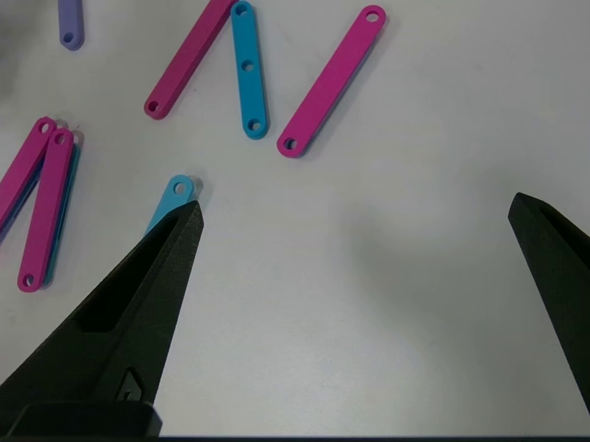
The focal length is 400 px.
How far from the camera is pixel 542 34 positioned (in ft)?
0.88

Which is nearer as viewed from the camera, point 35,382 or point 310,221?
point 35,382

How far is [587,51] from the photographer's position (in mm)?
259

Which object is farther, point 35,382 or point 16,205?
point 16,205

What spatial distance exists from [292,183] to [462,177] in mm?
117

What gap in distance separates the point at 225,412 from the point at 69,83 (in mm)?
300

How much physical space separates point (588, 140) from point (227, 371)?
28.2cm

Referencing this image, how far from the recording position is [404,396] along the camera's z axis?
0.24 metres

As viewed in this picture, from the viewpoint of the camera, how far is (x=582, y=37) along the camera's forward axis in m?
0.26

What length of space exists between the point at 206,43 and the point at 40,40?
165 mm

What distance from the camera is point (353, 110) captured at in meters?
0.29

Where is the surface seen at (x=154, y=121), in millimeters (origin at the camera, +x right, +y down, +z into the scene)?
(-111, -79, 328)

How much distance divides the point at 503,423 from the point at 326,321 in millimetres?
120

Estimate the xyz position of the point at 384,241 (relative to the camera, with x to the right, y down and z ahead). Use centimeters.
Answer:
(6.0, 1.4, 26.3)

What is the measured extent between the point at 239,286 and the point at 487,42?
247mm

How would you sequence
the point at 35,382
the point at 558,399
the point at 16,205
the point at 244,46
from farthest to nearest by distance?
the point at 16,205, the point at 244,46, the point at 558,399, the point at 35,382

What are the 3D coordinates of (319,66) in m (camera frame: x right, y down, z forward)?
(0.019, -0.117, 0.304)

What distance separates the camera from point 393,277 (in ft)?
0.84

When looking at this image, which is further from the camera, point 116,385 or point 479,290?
point 479,290

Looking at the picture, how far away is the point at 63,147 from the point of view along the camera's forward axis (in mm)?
327

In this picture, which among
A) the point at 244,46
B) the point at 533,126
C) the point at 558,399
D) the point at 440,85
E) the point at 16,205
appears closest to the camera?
the point at 558,399

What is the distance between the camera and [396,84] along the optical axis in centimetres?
28.6

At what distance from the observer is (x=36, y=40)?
0.38 metres
